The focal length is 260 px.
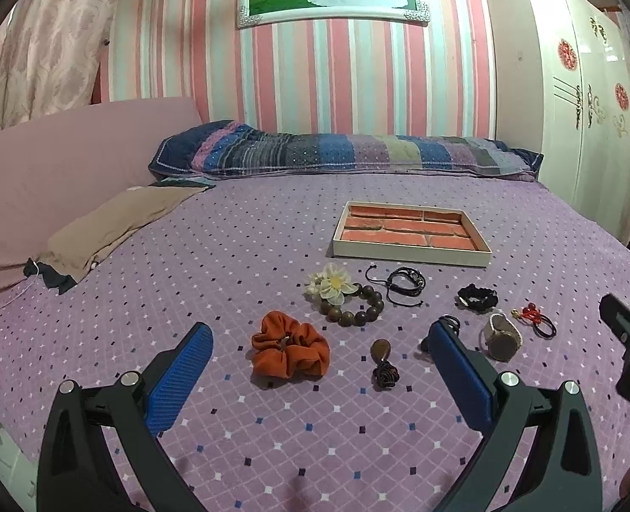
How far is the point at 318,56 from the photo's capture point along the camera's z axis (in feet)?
4.669

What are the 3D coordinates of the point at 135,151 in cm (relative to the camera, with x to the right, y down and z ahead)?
(-96.5, -55.2, 107.9)

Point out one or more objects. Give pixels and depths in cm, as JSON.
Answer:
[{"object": "tray", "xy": [410, 254], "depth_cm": 49.2}]

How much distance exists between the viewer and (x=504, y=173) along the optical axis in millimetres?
1113

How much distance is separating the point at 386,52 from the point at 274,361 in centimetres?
194.0

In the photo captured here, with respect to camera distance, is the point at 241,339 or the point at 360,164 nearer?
the point at 241,339

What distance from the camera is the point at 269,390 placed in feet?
0.886

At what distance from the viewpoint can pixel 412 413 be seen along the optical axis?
23.0cm

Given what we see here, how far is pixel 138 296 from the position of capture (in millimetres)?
425

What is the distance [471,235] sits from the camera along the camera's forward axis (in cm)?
56.7

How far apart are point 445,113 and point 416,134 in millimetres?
290

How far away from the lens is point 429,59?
1.325 metres

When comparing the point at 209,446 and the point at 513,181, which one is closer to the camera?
the point at 209,446

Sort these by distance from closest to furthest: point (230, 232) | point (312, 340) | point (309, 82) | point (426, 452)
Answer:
point (426, 452)
point (312, 340)
point (230, 232)
point (309, 82)

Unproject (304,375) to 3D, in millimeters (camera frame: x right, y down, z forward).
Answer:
(-13, 142, 289)

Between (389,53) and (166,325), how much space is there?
1.956 meters

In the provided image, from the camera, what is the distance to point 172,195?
0.954 meters

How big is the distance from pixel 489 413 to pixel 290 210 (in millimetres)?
773
